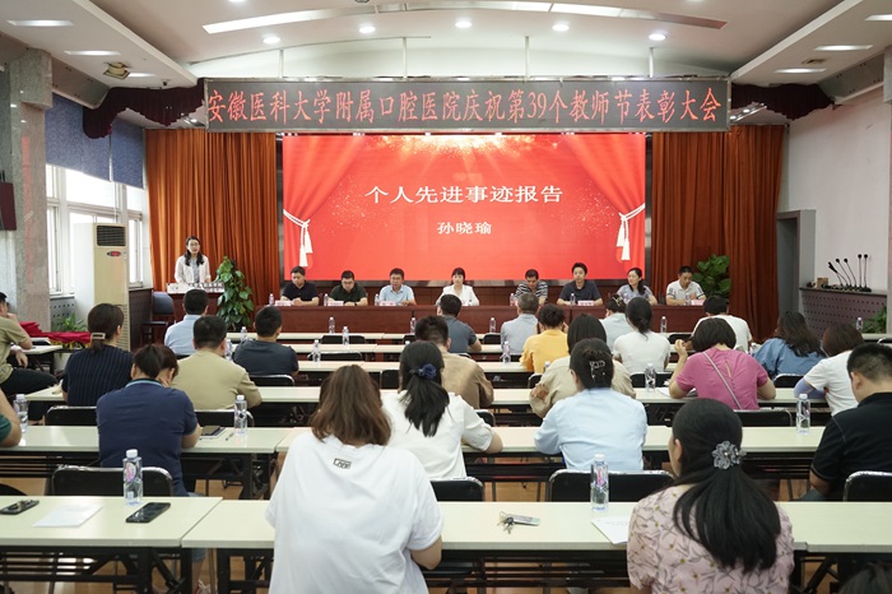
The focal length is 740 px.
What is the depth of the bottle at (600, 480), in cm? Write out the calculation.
Edge pixels: (599, 455), (599, 512)
Physical size across the line of sight ≈ 19.4 cm
Apparent size = 512 - 455 = 57 px
Depth = focal length × physical size / apparent size = 740 × 19.4 / 57 = 251.9 cm
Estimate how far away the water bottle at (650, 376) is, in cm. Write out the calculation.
Edge pixels: (650, 363), (650, 390)
Physical size across the line of sight ≈ 17.4 cm
Apparent size = 390 - 363 = 27 px
Depth = focal length × physical size / apparent size = 740 × 17.4 / 27 = 476.9 cm
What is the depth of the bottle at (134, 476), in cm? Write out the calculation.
Edge pixels: (133, 448), (132, 505)
Physical size across the line of sight ≈ 18.7 cm
Apparent size = √((133 - 132)² + (505 - 448)²) = 57 px
Depth = focal length × physical size / apparent size = 740 × 18.7 / 57 = 242.8 cm
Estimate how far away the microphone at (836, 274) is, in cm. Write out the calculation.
Edge pixels: (827, 262), (842, 284)
Physical size across the line of sight ≈ 34.9 cm
Apparent size = √((842 - 827)² + (284 - 262)²) = 27 px
Depth = focal length × physical size / apparent size = 740 × 34.9 / 27 = 956.5 cm
